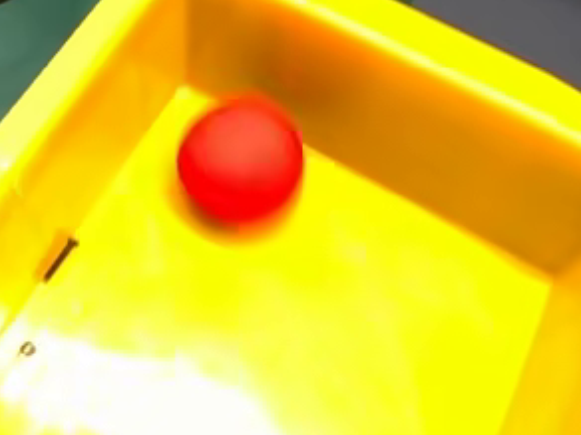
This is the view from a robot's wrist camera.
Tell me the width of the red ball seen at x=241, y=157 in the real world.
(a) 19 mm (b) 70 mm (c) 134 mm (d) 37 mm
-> d
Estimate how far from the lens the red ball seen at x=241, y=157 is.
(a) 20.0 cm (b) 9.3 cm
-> a
